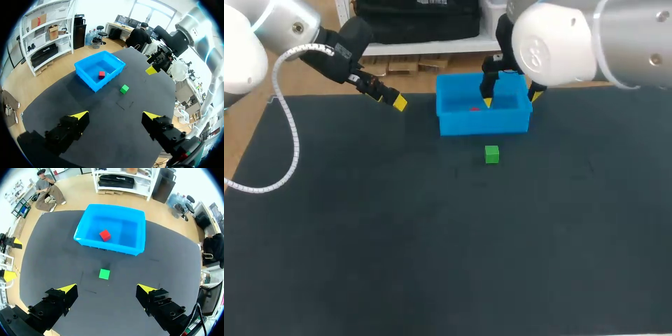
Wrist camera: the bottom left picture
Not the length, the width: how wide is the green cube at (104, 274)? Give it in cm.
around 3.2 cm
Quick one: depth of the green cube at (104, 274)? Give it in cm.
around 25.8 cm
